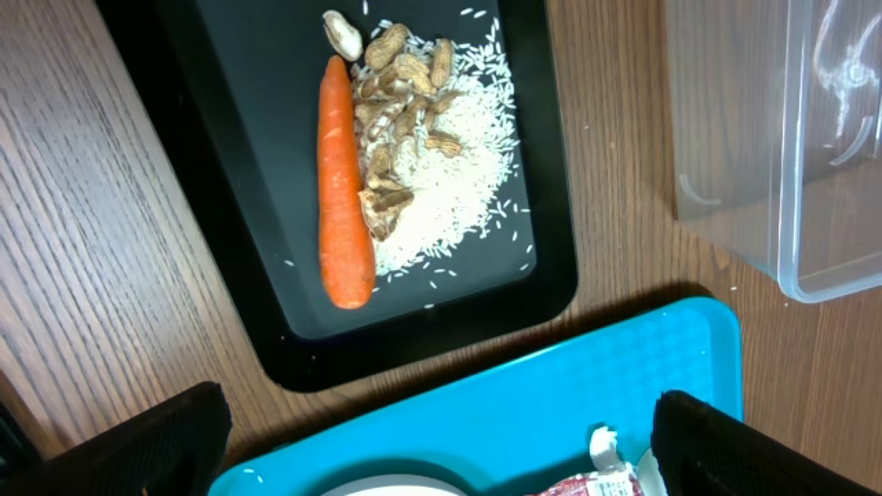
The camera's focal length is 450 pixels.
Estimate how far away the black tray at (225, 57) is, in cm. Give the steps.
True size ≈ 19.3 cm
Edges: (188, 198), (561, 148)
Size in the image = sqrt((561 - 188)^2 + (198 - 148)^2) = 376 px
Distance from the camera = focal length * true size / size in the image = 450 * 19.3 / 376 = 23.1 cm
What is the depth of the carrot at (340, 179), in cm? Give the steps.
True size ≈ 13.1 cm
Edges: (330, 60), (351, 307)
Size in the image = sqrt((351 - 330)^2 + (307 - 60)^2) = 248 px
Distance from the camera = focal length * true size / size in the image = 450 * 13.1 / 248 = 23.8 cm
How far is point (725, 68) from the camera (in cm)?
22.1
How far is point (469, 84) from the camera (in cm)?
24.8
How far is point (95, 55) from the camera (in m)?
0.216
